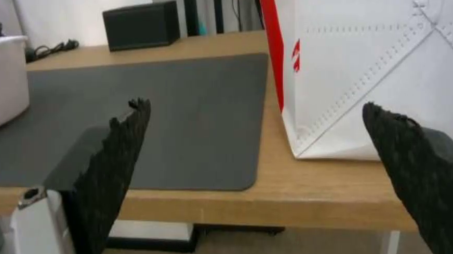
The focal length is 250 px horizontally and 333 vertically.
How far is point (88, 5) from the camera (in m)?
0.920
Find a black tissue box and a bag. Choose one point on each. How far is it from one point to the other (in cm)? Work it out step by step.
Black tissue box: pixel (143, 26), depth ≈ 78.2 cm
Bag: pixel (373, 3), depth ≈ 20.2 cm
Gap in the image plane ≈ 41.5 cm
Depth gap = 78.2 − 20.2 = 58.0 cm
Straight-line distance = √(gap in the image plane² + depth gap²) = √(41.5² + 58.0²) = 71.3 cm
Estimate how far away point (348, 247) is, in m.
1.193
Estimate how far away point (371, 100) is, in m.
0.216
